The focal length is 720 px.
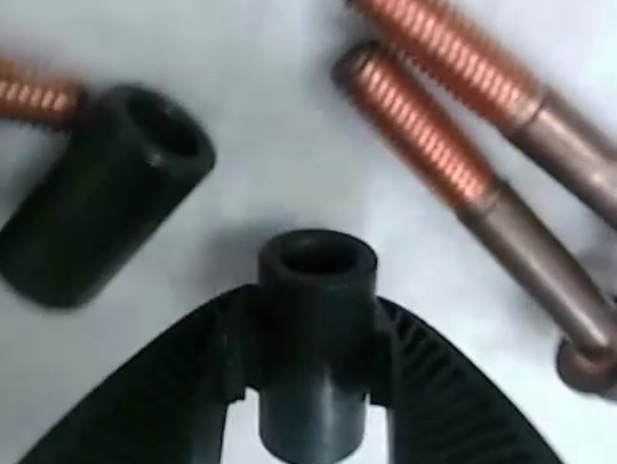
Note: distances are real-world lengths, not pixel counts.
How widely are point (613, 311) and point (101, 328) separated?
88 millimetres

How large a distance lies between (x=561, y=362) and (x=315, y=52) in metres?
0.068

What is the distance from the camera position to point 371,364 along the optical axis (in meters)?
0.120

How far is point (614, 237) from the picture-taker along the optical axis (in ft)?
0.382

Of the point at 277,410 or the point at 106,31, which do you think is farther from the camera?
the point at 277,410

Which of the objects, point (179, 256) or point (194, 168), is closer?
point (194, 168)

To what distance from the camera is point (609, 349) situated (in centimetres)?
11.3

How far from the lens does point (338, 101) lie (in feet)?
0.345

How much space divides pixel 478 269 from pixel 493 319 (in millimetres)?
12

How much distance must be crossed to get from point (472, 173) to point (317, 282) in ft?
0.091

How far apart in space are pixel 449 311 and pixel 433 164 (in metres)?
0.036

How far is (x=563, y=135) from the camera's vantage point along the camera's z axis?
97 millimetres

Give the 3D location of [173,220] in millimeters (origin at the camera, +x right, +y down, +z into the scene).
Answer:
(-22, -2, 118)

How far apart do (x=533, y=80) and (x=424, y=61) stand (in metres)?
0.015

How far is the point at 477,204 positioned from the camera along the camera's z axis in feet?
0.342

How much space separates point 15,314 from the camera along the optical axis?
0.131 metres

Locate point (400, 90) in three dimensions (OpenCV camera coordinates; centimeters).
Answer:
(1.3, -1.9, 9.7)

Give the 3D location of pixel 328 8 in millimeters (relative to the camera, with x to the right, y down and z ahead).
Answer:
(3, -30, 97)

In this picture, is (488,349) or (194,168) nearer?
(194,168)

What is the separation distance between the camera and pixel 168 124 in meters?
0.105

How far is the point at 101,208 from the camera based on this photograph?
3.96 inches
